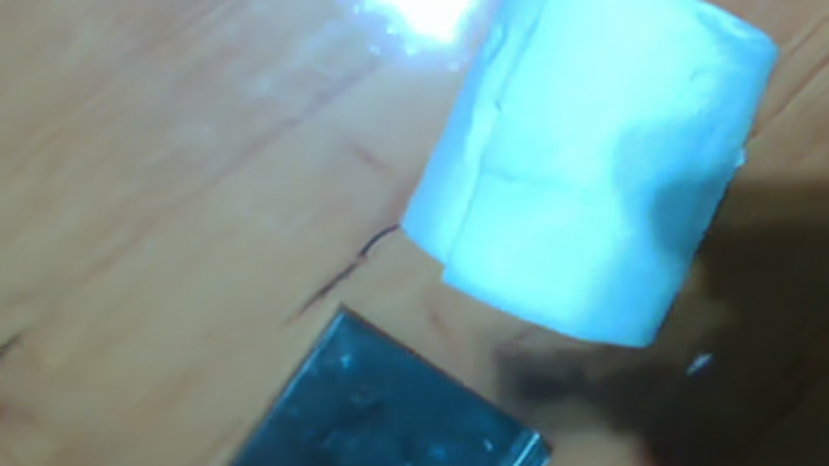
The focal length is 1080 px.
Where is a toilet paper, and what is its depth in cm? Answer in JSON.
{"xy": [588, 156], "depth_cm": 32.2}
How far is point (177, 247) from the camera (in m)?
0.420
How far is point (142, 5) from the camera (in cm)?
40.6
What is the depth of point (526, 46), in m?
0.325
